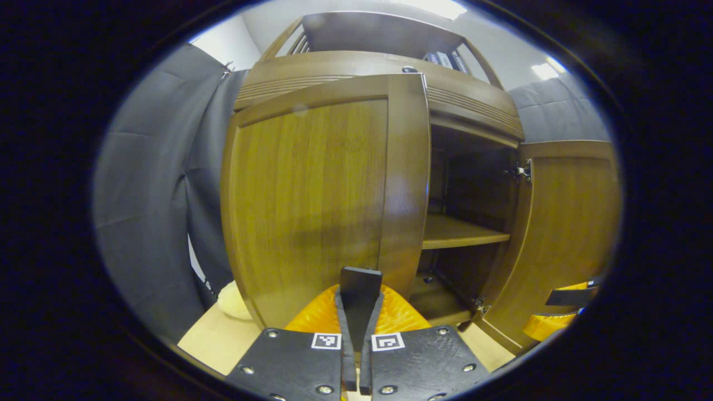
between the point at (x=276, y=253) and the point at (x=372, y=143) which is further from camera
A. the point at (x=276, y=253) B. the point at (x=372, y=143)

A

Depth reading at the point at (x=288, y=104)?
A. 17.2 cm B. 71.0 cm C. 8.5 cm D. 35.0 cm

A

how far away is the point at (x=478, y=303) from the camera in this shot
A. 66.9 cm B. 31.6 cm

B

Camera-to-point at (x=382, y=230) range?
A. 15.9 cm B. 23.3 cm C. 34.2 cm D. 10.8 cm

A

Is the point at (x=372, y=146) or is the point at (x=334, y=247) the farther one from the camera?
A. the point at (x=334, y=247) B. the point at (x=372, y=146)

A

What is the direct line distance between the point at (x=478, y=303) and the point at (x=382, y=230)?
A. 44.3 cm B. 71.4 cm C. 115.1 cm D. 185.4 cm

A

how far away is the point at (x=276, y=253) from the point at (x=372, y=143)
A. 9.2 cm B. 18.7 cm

B

